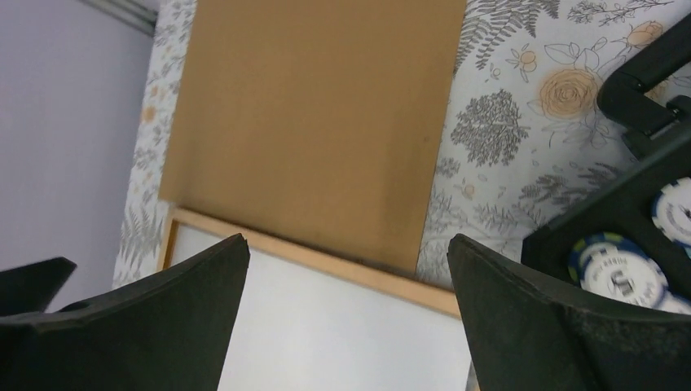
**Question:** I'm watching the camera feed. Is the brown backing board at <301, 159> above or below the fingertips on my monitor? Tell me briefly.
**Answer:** The brown backing board at <301, 159> appears above the fingertips in the frame.

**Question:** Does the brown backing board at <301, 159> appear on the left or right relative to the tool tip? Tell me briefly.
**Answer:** Left for the brown backing board at <301, 159>.

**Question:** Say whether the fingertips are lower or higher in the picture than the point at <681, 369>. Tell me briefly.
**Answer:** The fingertips are higher in the picture.

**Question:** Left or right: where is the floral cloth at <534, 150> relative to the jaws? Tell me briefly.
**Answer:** The answer is right.

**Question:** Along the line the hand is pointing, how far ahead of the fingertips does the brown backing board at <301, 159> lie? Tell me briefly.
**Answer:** Approximately 19.7 centimetres.

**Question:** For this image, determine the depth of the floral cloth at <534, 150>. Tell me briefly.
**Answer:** That's 26.9 centimetres.

